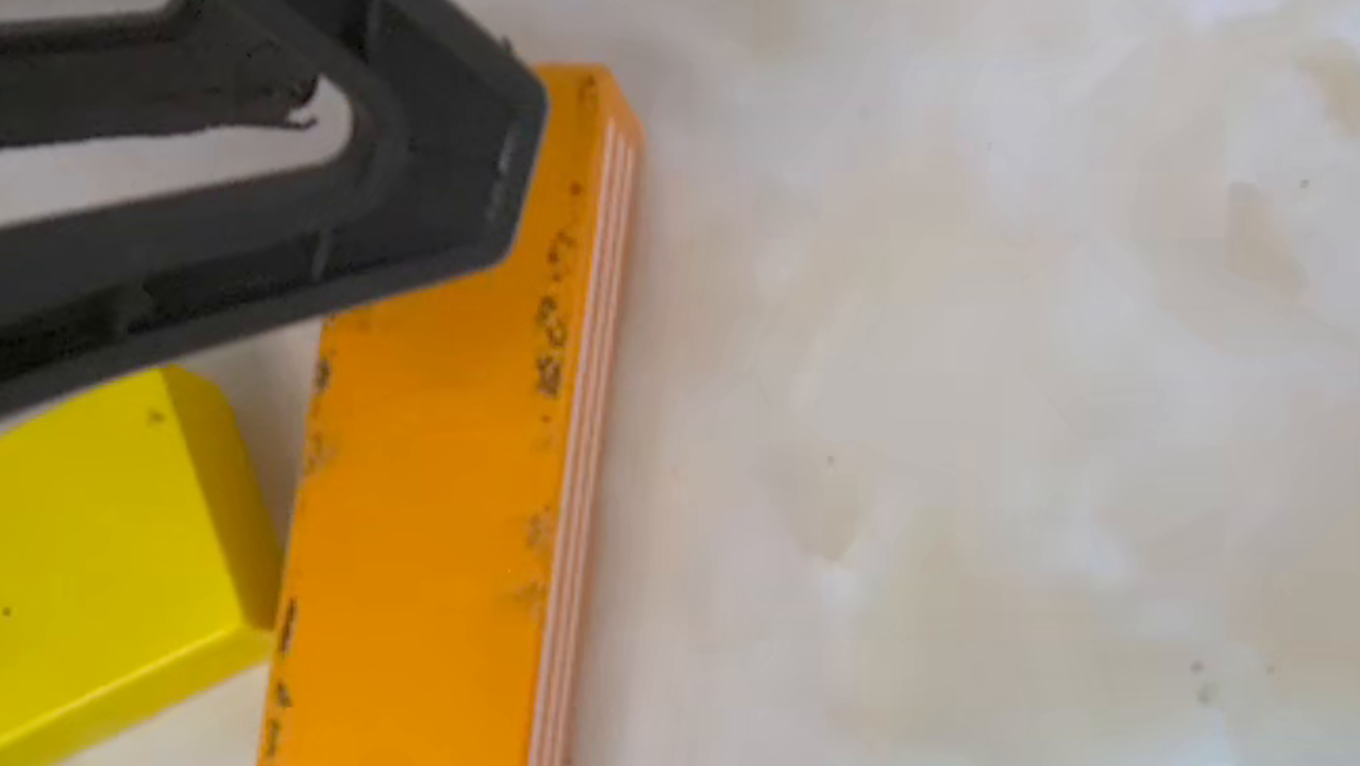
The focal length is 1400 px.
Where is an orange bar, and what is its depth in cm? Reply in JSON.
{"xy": [467, 375], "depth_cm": 14.6}
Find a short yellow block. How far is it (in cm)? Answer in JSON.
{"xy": [7, 610], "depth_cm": 14.9}
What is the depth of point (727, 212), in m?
0.161
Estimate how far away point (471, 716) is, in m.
0.140
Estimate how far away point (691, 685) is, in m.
0.153
